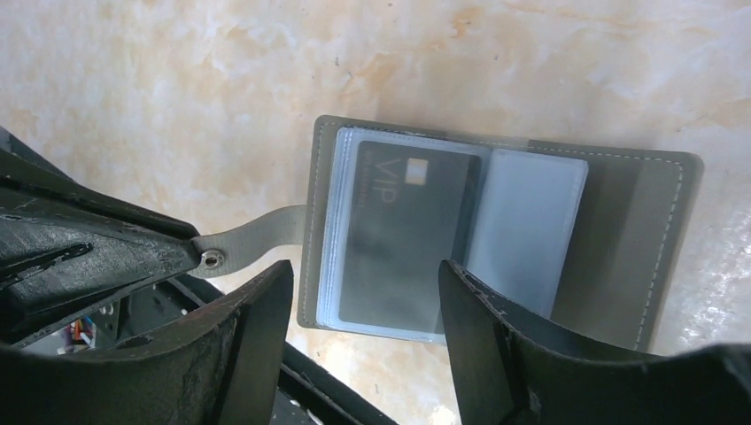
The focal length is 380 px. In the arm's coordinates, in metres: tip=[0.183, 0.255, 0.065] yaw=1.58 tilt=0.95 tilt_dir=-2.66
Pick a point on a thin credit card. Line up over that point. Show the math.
Thin credit card: pixel (415, 181)
Spot straight below the gripper: (390, 260)
Gap right in the picture ≈ 0.012 m
Gap up in the picture ≈ 0.034 m
Picture right, in the arm's axes = (cos(yaw), sin(yaw)) = (cos(1.58), sin(1.58)) = (-0.009, 1.000)
Picture up, in the arm's axes = (-sin(yaw), cos(yaw)) = (-1.000, -0.009)
Move = gap right * picture right + gap up * picture up = 0.012 * (-0.009, 1.000) + 0.034 * (-1.000, -0.009) = (-0.034, 0.012) m
New position = tip + move = (0.183, 0.255) + (-0.034, 0.012) = (0.149, 0.267) m
Length of the move = sqrt((-0.034)^2 + 0.012^2) = 0.036 m
Already lined up (within 0.02 m)? 0.036 >= 0.02, so no
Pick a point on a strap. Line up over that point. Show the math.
Strap: pixel (230, 250)
Spot straight below the gripper: (390, 260)
Gap right in the picture ≈ -0.055 m
Gap up in the picture ≈ 0.005 m
Picture right, in the arm's axes = (cos(yaw), sin(yaw)) = (cos(1.58), sin(1.58)) = (-0.009, 1.000)
Picture up, in the arm's axes = (-sin(yaw), cos(yaw)) = (-1.000, -0.009)
Move = gap right * picture right + gap up * picture up = -0.055 * (-0.009, 1.000) + 0.005 * (-1.000, -0.009) = (-0.005, -0.055) m
New position = tip + move = (0.183, 0.255) + (-0.005, -0.055) = (0.178, 0.200) m
Length of the move = sqrt((-0.005)^2 + (-0.055)^2) = 0.055 m
Already lined up (within 0.02 m)? 0.055 >= 0.02, so no
